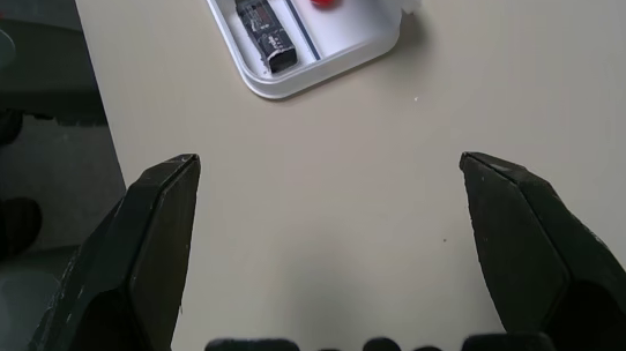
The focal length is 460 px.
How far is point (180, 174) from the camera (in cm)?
10.6
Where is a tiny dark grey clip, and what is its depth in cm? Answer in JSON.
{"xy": [265, 30], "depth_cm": 23.2}
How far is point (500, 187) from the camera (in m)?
0.10
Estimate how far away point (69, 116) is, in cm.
47.4
